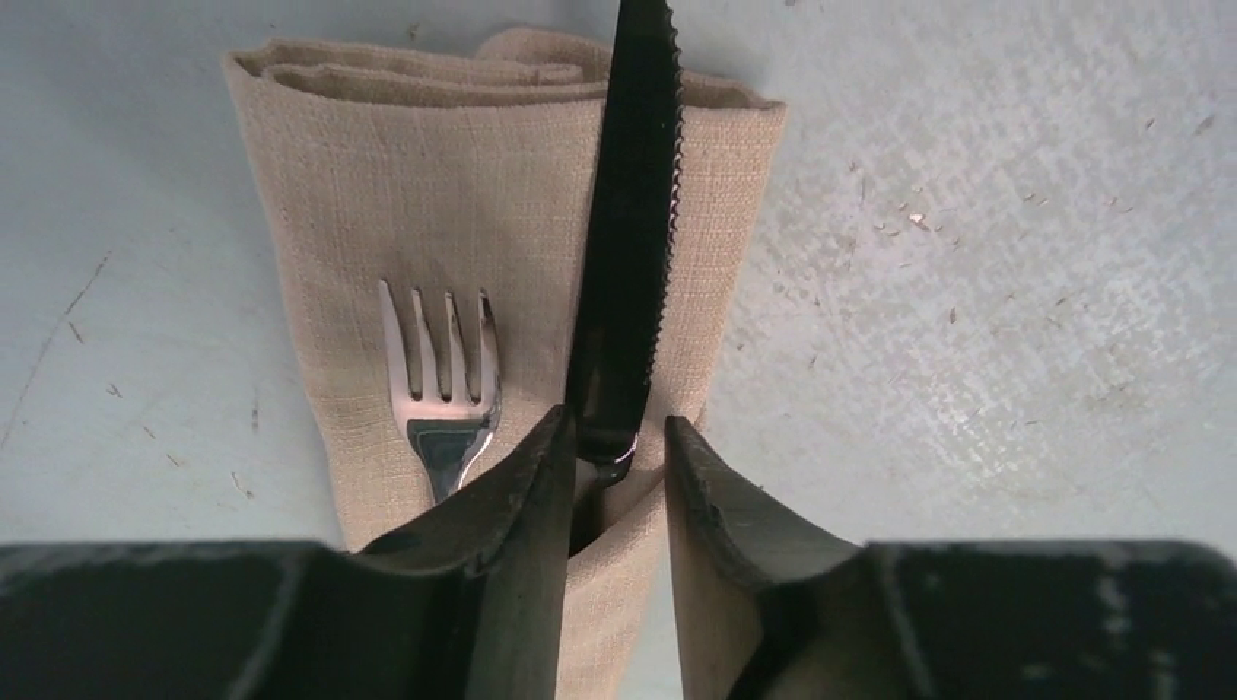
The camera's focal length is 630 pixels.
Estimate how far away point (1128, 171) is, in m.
0.135
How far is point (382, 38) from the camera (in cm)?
12.3
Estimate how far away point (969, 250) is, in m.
0.146
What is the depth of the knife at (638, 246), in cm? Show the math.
True span ≈ 1.7 cm
Edges: (587, 239), (671, 251)
Apparent span = √((671 - 587)² + (251 - 239)²) = 85 px
Depth = focal length × true span / apparent span = 630 × 1.7 / 85 = 12.6 cm
